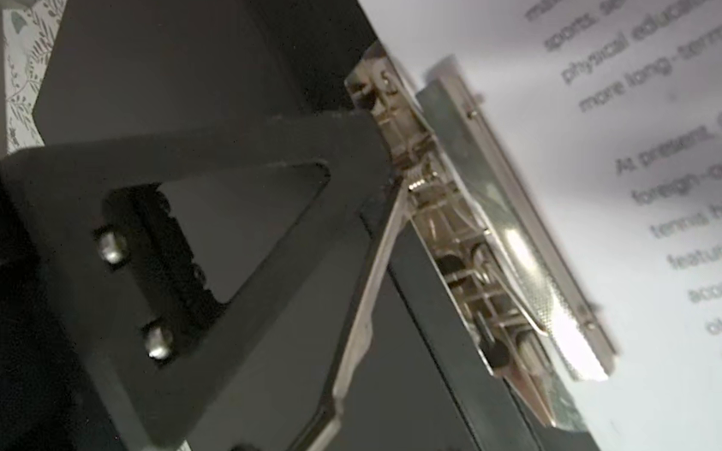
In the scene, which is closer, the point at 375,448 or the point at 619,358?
the point at 619,358

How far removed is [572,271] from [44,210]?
0.107 metres

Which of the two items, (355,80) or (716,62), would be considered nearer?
(716,62)

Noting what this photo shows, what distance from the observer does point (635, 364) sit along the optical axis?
0.124 m

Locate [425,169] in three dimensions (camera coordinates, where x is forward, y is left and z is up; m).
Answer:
(0.138, -0.015, 0.013)

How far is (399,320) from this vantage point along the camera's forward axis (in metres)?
0.169

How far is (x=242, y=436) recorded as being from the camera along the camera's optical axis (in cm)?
28.7

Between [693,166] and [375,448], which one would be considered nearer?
[693,166]

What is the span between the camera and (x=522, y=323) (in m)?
0.139

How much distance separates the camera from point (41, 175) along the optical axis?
108 mm

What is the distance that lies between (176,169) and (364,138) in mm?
43

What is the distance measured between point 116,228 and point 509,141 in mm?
84

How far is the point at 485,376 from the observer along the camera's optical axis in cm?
15.5

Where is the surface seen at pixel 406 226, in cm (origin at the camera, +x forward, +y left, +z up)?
(15.0, -1.2, 0.1)

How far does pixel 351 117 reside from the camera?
0.441 feet

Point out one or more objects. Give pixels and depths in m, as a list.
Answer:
- metal clip (500, 231): 0.131 m

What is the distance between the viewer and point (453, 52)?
121 mm

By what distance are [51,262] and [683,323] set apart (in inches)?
4.72
